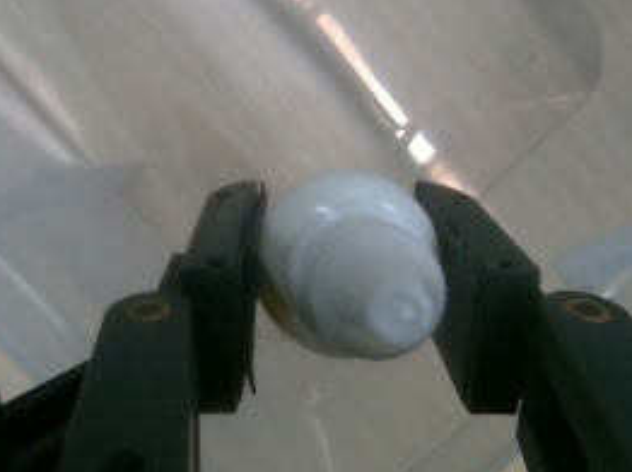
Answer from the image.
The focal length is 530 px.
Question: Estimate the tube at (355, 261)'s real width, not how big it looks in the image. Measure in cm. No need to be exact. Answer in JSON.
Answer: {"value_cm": 3}

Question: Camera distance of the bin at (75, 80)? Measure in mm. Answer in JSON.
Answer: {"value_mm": 189}

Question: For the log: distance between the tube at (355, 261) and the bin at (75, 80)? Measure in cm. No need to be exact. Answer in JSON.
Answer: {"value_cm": 15}

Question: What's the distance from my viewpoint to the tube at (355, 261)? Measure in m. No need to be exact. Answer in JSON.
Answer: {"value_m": 0.08}

